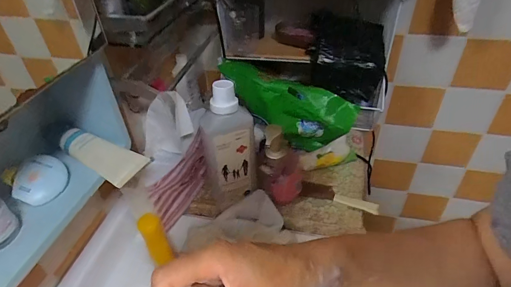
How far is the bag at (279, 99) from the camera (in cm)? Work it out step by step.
Edges: (219, 69), (357, 117)
Actual size ≈ 28.3 cm
Apparent size = √((357 - 219)² + (117 - 69)²) = 146 px
Focal length ≈ 330 px
Distance = focal length × actual size / apparent size = 330 × 28.3 / 146 = 64.0 cm
